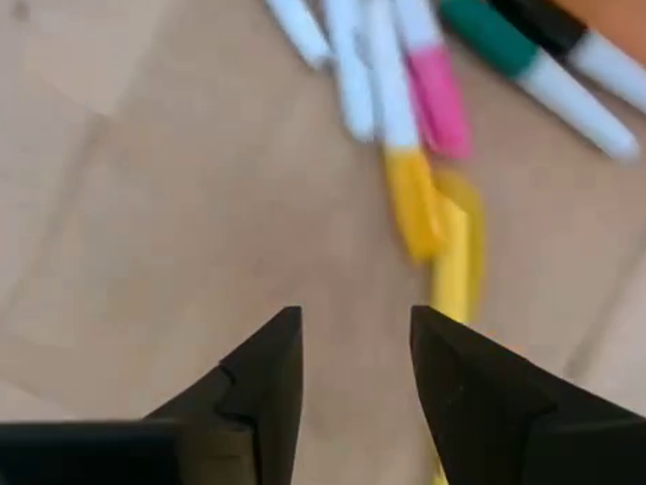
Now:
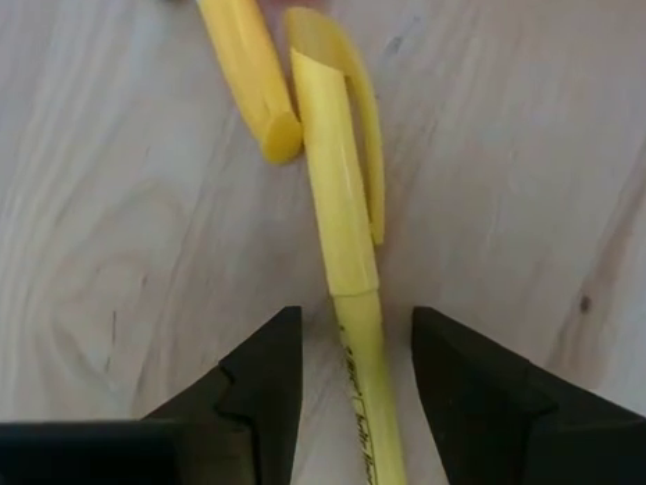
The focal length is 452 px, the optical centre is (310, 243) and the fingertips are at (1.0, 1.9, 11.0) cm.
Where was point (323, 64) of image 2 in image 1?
[460, 208]
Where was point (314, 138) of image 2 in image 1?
[446, 251]
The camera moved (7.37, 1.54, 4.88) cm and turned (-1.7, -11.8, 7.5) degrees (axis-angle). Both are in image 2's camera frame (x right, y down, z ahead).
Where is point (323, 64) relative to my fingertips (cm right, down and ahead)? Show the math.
Same point in image 1: (460, 208)
Lens distortion: small
Corrected for the turn = (460, 208) rotated by (1.7, 11.8, -7.5) degrees = (565, 163)
Parallax in x = 565 − 323 = 242 px
Pixels from centre = 565 − 310 = 255 px
Depth = (focal length × move right − pixels from centre × move ahead) ÷ parallax = (452 × 7.37 − 255 × 4.88) ÷ 242 = (3331.24 − 1244.4) ÷ 242 = 2086.84 ÷ 242 = 8.6 cm
Right of the camera = (x − centre x) × depth ÷ focal length = (323 − 310) × 8.6 ÷ 452 = 0.2 cm
Down from the camera = (y − centre y) × depth ÷ focal length = (64 − 243) × 8.6 ÷ 452 = -3.4 cm
Offset = (right, down, depth) − fingertips = (0.2, -3.4, 8.6) − (1.0, 1.9, 11.0) = (-0.8, -5.3, -2.4) cm
If I closed now, would that point be between the fingertips? no
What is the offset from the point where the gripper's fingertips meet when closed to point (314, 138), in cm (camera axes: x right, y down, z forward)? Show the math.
Same point in image 1: (446, 251)
Lens distortion: small
Corrected for the turn = (446, 251) rotated by (1.7, 11.8, -7.5) degrees = (555, 212)
Parallax in x = 555 − 314 = 241 px
Pixels from centre = 555 − 310 = 245 px
Depth = (focal length × move right − pixels from centre × move ahead) ÷ parallax = (452 × 7.37 − 245 × 4.88) ÷ 241 = (3331.24 − 1195.6) ÷ 241 = 2135.64 ÷ 241 = 8.9 cm
Right of the camera = (x − centre x) × depth ÷ focal length = (314 − 310) × 8.9 ÷ 452 = 0.1 cm
Down from the camera = (y − centre y) × depth ÷ focal length = (138 − 243) × 8.9 ÷ 452 = -2.1 cm
Offset = (right, down, depth) − fingertips = (0.1, -2.1, 8.9) − (1.0, 1.9, 11.0) = (-0.9, -4.0, -2.1) cm
If I closed now, would that point be between the fingertips? no
